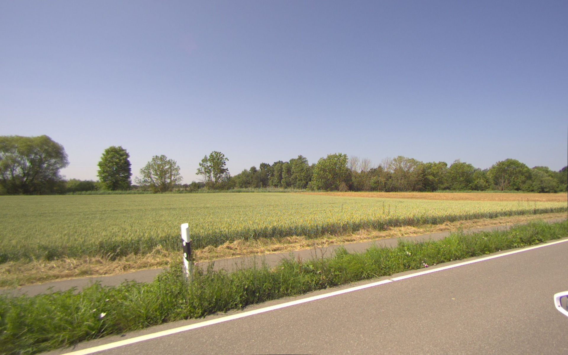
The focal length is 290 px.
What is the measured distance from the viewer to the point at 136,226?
1018 centimetres

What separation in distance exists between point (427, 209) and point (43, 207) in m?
25.6

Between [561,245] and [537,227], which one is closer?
[561,245]

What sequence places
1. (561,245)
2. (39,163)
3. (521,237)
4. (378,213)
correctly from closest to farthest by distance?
(561,245) < (521,237) < (378,213) < (39,163)

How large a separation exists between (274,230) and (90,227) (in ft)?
20.3

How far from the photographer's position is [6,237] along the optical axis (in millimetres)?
7801

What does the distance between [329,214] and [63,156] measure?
90435 millimetres

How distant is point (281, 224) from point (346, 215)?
373 centimetres

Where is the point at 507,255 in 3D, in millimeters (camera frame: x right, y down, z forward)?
(4912, 1625, 6468)

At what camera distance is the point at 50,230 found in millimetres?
9360

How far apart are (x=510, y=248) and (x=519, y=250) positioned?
11.6 inches

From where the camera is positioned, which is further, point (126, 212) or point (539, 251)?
point (126, 212)

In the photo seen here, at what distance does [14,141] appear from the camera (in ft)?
231

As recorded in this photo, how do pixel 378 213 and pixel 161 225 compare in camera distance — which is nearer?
pixel 161 225

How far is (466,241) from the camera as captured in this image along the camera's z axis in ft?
22.6

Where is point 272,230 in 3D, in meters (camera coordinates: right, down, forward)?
(-0.47, 1.72, 10.20)

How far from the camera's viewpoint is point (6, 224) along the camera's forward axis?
34.7ft

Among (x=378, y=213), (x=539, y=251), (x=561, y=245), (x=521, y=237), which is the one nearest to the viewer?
(x=539, y=251)

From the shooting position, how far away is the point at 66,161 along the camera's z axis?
79971mm

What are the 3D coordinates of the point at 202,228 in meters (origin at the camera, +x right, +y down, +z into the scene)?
(-2.62, 1.45, 9.06)

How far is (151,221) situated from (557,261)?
12.1 meters

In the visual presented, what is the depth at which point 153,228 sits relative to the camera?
30.3 feet

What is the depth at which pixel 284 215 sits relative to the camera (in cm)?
1293
